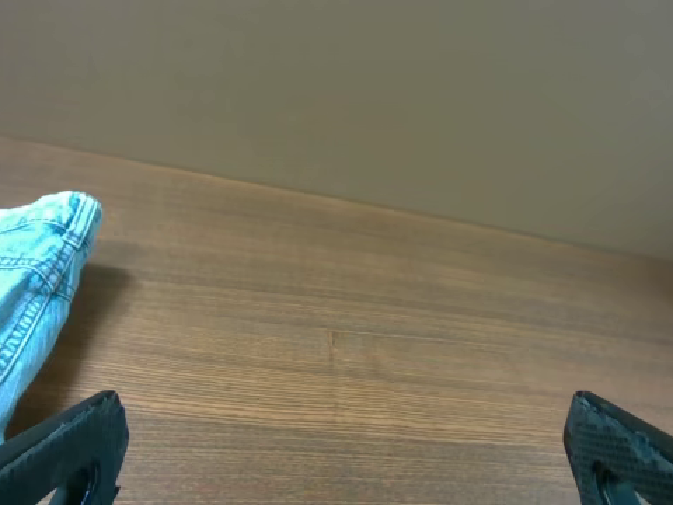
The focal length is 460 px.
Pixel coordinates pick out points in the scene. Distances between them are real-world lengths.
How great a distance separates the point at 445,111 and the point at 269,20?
23.4cm

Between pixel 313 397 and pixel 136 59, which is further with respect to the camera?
pixel 136 59

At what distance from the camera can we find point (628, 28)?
527 millimetres

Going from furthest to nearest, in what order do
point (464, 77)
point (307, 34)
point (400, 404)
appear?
point (464, 77), point (307, 34), point (400, 404)

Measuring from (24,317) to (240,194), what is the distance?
0.325m

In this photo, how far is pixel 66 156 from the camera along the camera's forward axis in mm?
542

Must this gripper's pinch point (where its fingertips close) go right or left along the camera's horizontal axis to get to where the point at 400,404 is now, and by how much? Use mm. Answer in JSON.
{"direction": "right", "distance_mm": 45}

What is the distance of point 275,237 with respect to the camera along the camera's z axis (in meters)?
0.495

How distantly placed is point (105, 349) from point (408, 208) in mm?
438

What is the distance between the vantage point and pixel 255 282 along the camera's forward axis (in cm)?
41.9

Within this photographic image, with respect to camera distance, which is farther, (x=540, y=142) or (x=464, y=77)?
(x=540, y=142)

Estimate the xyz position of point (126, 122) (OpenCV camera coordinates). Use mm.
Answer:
(-251, -156, 551)

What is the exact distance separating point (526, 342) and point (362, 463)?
0.234 meters

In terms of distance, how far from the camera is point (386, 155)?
1.958ft

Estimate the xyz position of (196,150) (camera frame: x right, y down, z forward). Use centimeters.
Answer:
(-17.5, -12.8, 57.6)

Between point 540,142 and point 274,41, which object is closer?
point 274,41

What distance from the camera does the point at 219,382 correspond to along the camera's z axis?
1.024 ft

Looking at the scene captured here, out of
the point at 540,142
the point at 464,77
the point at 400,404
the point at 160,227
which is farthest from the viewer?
the point at 540,142

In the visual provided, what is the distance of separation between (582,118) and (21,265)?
2.060ft

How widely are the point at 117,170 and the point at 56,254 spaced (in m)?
0.273

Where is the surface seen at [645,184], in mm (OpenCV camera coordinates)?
(453, -100, 648)

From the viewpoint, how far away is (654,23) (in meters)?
0.526

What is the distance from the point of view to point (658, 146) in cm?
61.7

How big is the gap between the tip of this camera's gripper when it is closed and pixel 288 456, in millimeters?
204

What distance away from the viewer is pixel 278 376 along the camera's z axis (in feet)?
1.080

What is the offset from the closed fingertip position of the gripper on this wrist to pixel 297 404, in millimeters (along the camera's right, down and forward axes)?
(-28, 70, 217)

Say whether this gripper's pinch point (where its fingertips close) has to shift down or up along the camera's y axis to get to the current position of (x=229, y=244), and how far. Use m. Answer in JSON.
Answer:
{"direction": "up", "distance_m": 0.042}
